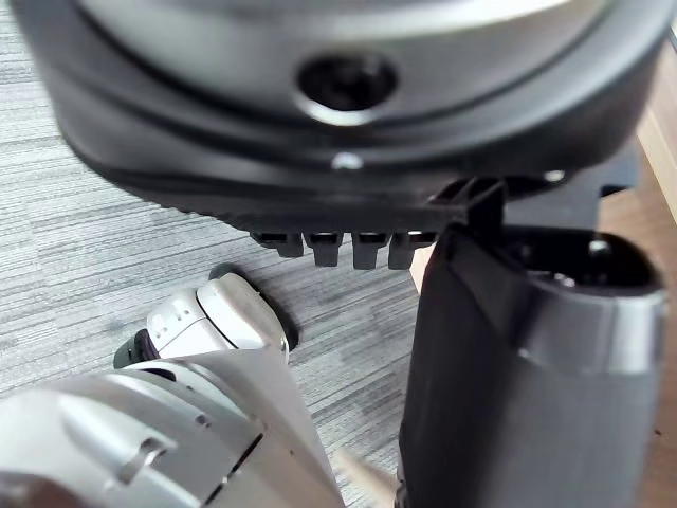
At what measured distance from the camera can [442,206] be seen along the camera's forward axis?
7.1 centimetres

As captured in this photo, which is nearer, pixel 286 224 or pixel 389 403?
pixel 286 224

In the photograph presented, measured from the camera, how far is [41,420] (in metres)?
0.089

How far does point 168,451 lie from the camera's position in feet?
0.311

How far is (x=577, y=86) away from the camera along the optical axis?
4.1cm

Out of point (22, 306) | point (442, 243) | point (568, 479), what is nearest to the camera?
point (568, 479)

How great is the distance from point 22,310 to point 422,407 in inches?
24.52

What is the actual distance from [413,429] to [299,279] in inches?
21.62

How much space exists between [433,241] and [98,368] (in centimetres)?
56.5

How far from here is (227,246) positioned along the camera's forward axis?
56.6 cm

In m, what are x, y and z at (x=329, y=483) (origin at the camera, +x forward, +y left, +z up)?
(0.136, 0.010, -0.090)

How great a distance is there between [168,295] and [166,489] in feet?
1.656

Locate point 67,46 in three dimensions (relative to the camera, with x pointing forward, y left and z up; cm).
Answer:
(4.0, 3.7, 2.9)

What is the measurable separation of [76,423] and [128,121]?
0.091 metres

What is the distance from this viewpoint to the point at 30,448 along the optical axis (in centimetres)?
8.3

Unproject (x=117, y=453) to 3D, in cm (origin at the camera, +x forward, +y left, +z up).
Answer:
(8.7, 6.5, -5.0)

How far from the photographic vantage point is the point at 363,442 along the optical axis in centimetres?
60.2

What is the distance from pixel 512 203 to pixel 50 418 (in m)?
0.132

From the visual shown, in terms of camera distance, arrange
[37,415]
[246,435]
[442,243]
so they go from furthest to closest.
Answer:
[246,435]
[37,415]
[442,243]

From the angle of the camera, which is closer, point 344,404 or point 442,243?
point 442,243

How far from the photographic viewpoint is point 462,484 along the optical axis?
0.173ft

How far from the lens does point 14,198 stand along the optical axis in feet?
1.524

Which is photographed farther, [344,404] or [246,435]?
[344,404]
